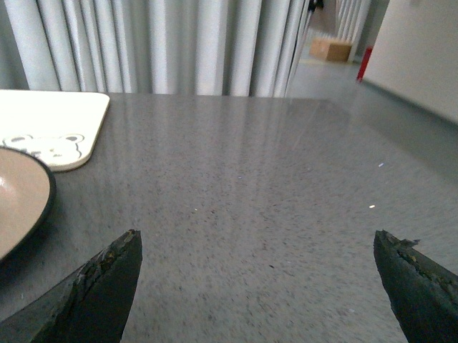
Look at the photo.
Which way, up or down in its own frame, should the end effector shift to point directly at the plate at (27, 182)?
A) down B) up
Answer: A)
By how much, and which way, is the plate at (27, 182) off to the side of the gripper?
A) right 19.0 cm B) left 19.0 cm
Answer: B)
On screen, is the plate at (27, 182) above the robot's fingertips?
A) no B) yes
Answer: B)
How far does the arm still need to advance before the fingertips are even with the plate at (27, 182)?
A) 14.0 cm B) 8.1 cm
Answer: A)
